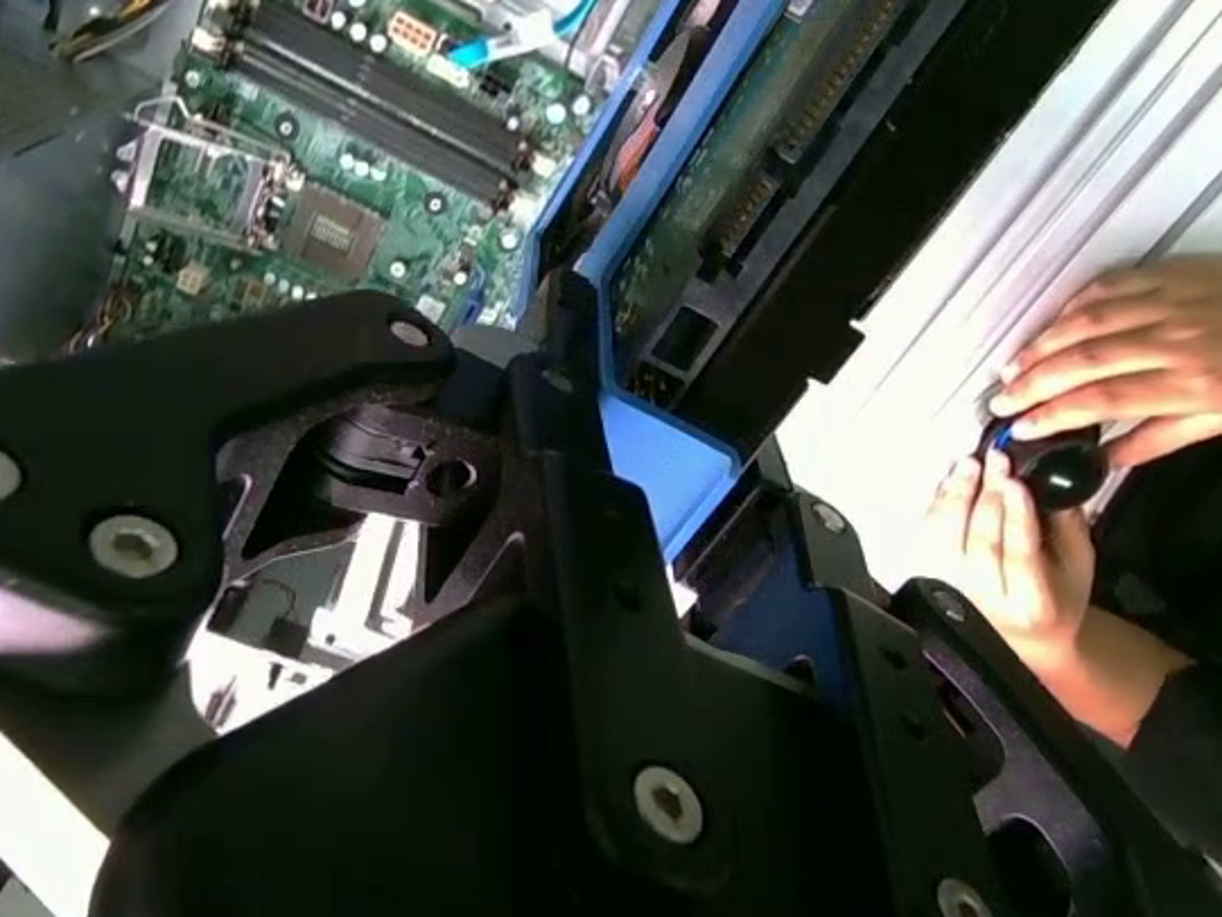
The real-world width of the processor chip at (330, 231) is close to 4.0 cm.
